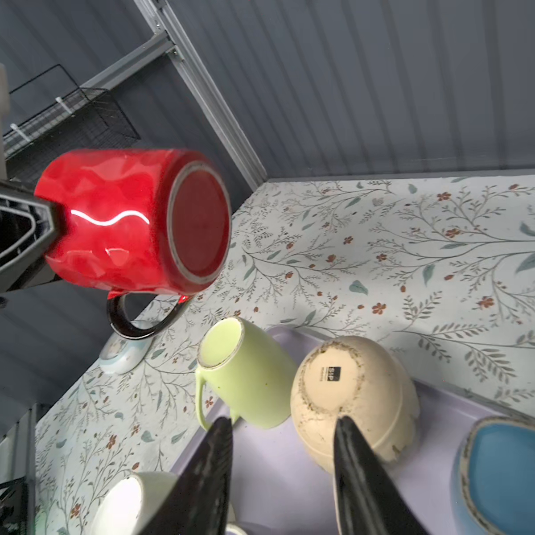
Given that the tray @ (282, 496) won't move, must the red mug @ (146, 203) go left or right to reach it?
right
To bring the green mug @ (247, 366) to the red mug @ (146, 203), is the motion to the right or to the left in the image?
left
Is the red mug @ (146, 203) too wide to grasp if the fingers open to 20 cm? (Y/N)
N
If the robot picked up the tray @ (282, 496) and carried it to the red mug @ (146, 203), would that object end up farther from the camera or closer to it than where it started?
closer
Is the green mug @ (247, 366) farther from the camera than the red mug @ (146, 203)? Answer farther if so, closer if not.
farther
